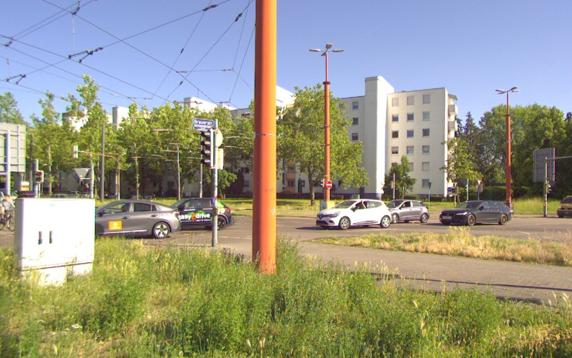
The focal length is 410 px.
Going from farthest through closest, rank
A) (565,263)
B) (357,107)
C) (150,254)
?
(357,107) > (565,263) > (150,254)

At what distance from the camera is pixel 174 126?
55033 millimetres

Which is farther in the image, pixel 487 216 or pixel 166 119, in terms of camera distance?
pixel 166 119

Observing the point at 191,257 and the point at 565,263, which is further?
the point at 565,263

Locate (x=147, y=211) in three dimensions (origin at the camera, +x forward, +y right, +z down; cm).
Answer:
(1563, -523, 119)

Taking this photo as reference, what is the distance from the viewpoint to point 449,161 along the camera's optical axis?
57.6m

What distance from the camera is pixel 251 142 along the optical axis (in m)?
7.66

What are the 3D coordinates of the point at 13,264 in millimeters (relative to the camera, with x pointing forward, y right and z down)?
(6432, -4245, 1287)

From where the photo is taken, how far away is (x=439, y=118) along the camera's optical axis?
229ft

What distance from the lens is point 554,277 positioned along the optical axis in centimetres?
763

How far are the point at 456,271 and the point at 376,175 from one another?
63.4 metres

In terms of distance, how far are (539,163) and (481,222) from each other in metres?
24.5

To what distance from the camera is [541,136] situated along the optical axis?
250 ft

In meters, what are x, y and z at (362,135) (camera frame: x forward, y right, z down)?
(76.01, 14.02, -7.64)

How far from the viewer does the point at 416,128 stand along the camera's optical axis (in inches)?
2815

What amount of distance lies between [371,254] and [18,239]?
7437 millimetres

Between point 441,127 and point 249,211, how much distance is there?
68.0 m

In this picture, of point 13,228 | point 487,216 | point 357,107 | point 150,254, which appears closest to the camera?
point 13,228

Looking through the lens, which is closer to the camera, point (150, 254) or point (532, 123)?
point (150, 254)

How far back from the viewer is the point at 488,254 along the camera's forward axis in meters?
10.5

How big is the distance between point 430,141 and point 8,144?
6016 centimetres

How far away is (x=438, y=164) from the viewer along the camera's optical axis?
59.4m

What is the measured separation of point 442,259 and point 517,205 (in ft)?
164
